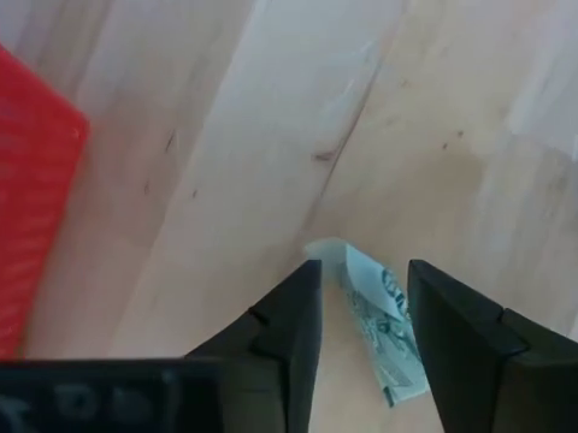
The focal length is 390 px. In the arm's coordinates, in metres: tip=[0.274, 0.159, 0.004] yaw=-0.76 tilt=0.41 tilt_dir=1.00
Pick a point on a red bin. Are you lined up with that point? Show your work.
Red bin: at (21, 130)
Spot straight below the gripper: (372, 275)
Offset right in the picture: about -0.087 m
Offset up in the picture: about 0.038 m
Picture right, in the arm's axes = (cos(yaw), sin(yaw)) = (cos(-0.76), sin(-0.76)) = (0.725, -0.689)
Picture up, in the arm's axes = (-sin(yaw), cos(yaw)) = (0.689, 0.725)
Move = offset right * picture right + offset up * picture up = -0.087 * (0.725, -0.689) + 0.038 * (0.689, 0.725) = (-0.037, 0.087) m
Goal = tip + move = (0.274, 0.159) + (-0.037, 0.087) = (0.237, 0.246) m
Length of the move = sqrt((-0.037)^2 + 0.087^2) = 0.095 m
Lined up (within 0.02 m)? 0.095 >= 0.02, so no
